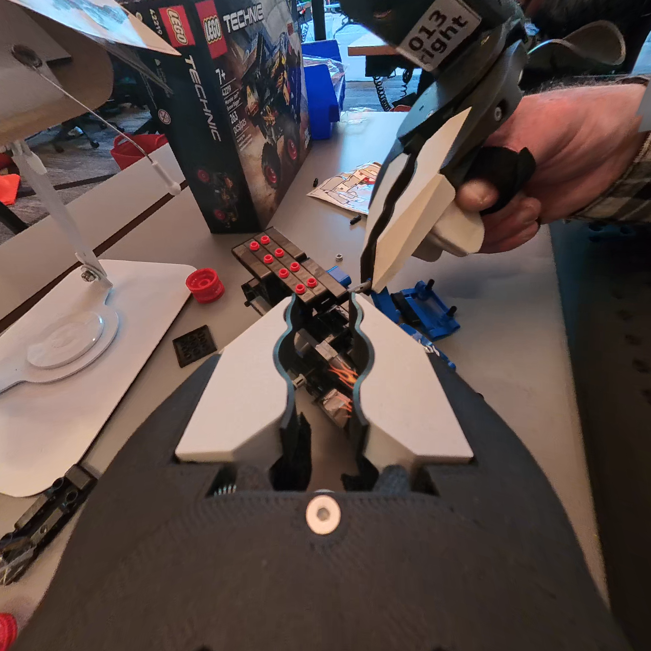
What's the z-distance of pixel column 30, row 85 from the camera in cm? Roughly 15.6 centimetres.
What's the z-distance of pixel column 537, row 54 from the camera in cm? Roughly 38.2 centimetres.
What's the z-distance of pixel column 568, row 48 from the camera in cm? Roughly 34.7 centimetres.
What's the z-distance of pixel column 606, row 431 from the camera in cm? Roughly 16.1 centimetres.
